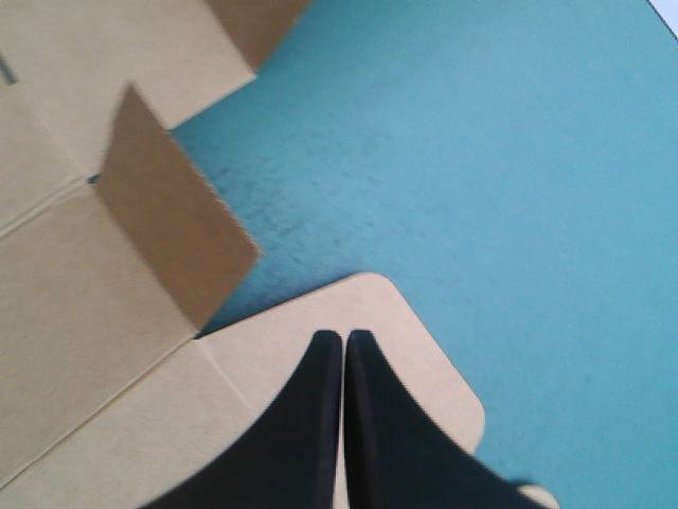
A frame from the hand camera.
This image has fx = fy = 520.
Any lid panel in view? Yes
